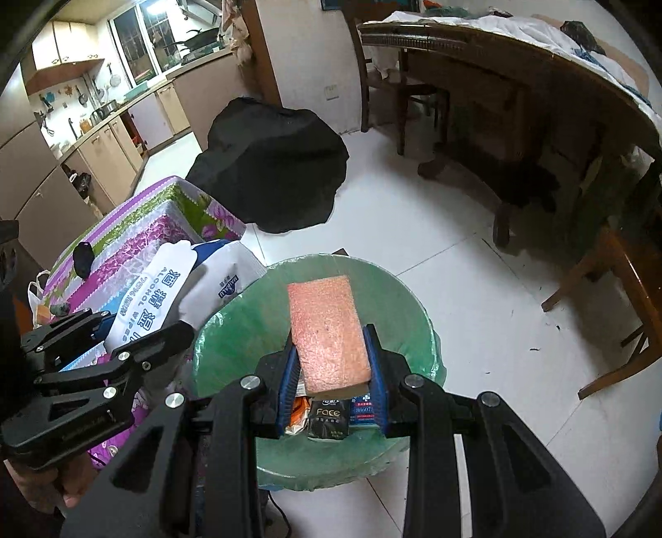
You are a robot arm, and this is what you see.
1. Which is farther out, pixel column 515, row 104 or pixel column 226, row 169?
[A] pixel column 515, row 104
[B] pixel column 226, row 169
[B] pixel column 226, row 169
2. What's the range from the camera to pixel column 464, row 117?
[A] 781 millimetres
[B] 1108 millimetres
[B] 1108 millimetres
3. Distance of pixel column 339, row 323 from the lens?
[A] 102 millimetres
[B] 53 millimetres
[A] 102 millimetres
4. Could you work out the distance between pixel column 515, row 104 and pixel column 232, row 339?
[A] 744 millimetres
[B] 390 millimetres
[A] 744 millimetres
